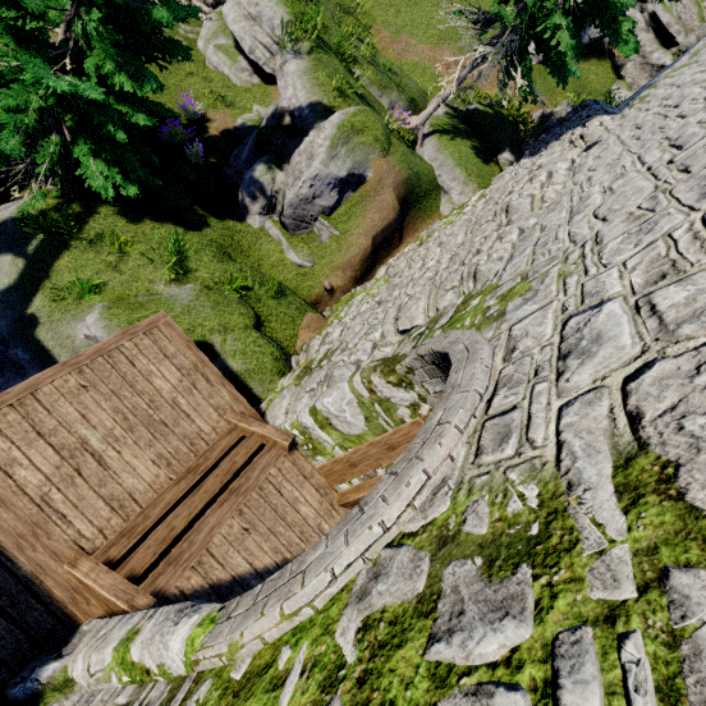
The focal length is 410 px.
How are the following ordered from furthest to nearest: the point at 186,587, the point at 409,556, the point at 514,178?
the point at 514,178
the point at 186,587
the point at 409,556

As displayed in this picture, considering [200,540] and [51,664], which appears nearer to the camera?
[51,664]

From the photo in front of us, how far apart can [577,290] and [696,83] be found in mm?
6434

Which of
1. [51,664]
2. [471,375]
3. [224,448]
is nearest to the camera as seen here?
[471,375]

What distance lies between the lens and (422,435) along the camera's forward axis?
2.47 meters

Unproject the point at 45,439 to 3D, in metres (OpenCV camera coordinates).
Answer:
(-3.51, 0.97, 4.73)

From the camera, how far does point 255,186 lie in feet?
30.5

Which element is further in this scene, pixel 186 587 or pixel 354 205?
pixel 354 205

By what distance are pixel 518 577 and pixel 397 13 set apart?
807 inches

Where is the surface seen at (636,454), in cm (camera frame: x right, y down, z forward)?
(96, 34, 140)

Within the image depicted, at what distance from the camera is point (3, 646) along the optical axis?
12.6 feet

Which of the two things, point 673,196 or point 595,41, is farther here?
point 595,41

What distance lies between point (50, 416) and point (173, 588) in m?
2.45

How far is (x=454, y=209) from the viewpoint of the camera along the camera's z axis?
1102 centimetres

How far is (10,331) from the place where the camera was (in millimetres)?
7612

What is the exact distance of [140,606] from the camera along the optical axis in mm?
4055

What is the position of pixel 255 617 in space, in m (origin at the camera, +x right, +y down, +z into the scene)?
(-0.50, 1.34, 2.14)

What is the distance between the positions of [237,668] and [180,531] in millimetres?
3506

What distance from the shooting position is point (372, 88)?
469 inches

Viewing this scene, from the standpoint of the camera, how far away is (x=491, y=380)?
2.70m

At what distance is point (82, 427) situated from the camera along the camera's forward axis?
16.4 ft

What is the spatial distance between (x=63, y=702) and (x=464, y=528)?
3.86m

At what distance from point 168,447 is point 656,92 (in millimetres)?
12235
